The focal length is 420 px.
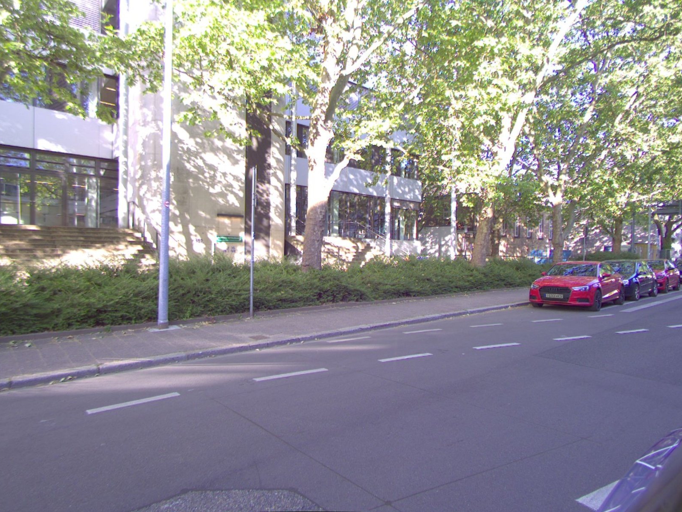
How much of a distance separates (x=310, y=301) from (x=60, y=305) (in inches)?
214

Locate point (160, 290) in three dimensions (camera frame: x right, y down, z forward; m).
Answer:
(-3.38, 0.62, 7.71)

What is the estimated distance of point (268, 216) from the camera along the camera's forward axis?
19.2m

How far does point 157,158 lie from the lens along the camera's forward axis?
628 inches

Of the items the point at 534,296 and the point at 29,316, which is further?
the point at 534,296

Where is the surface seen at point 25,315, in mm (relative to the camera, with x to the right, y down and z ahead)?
(-5140, 928, 6547)

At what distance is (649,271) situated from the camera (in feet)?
54.0

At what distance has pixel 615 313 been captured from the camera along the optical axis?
11.8 metres

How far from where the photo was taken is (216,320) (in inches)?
337

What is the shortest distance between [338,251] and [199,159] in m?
7.87

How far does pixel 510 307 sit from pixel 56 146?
61.4 ft

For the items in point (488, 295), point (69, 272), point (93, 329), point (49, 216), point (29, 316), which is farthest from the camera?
point (49, 216)

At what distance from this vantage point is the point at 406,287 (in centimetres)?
1315

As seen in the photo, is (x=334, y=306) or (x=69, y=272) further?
(x=334, y=306)

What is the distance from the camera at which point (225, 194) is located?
17.6 metres

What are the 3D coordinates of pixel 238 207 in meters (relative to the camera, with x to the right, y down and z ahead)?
(-4.45, -2.03, 18.00)

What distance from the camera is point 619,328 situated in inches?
366

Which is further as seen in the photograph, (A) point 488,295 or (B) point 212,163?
(B) point 212,163

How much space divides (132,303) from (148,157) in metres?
10.0

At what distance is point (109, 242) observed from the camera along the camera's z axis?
560 inches

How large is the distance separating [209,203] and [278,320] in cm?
979

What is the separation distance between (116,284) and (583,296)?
1209cm

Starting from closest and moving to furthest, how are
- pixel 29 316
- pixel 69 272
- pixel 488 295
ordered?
pixel 29 316, pixel 69 272, pixel 488 295
